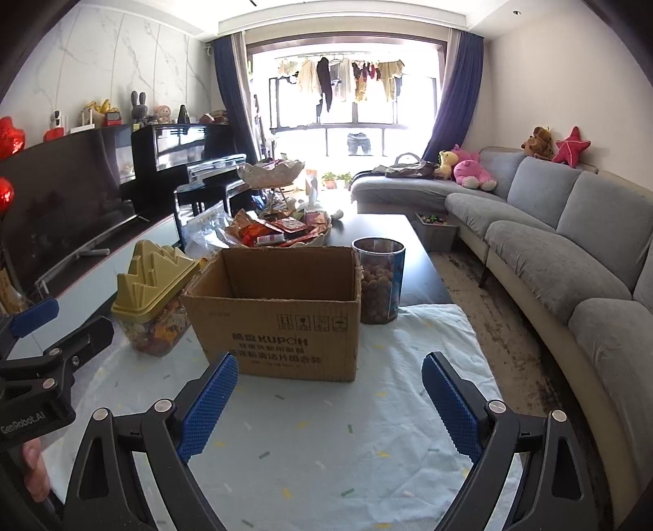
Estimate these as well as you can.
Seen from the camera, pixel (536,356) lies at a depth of 0.77 m.
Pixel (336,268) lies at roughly 0.41 m from the camera.
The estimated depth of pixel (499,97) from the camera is 1.65 m.
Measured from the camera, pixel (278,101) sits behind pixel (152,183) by 1.98 m.
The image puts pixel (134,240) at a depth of 1.13 m.
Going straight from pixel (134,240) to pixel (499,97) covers 3.44 m.
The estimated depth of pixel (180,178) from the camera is 1.39 m.
